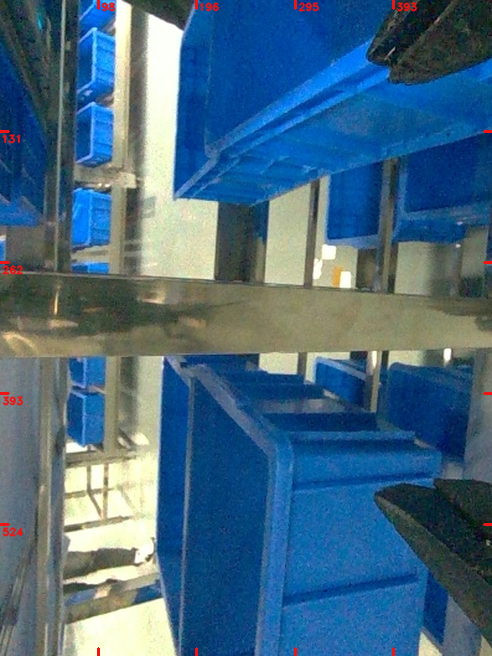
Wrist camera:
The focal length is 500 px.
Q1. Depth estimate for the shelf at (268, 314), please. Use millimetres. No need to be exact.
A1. 271

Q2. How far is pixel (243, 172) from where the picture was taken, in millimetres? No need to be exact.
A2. 687

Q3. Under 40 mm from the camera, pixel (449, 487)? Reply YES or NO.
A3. NO

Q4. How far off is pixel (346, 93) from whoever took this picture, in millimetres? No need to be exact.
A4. 344

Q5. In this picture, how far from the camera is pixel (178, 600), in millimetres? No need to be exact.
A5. 932

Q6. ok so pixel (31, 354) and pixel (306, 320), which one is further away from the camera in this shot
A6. pixel (306, 320)

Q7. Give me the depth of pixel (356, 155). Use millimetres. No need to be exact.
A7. 542

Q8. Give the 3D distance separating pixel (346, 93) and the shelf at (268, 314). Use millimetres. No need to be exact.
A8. 182

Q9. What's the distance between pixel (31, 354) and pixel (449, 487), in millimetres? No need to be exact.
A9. 180

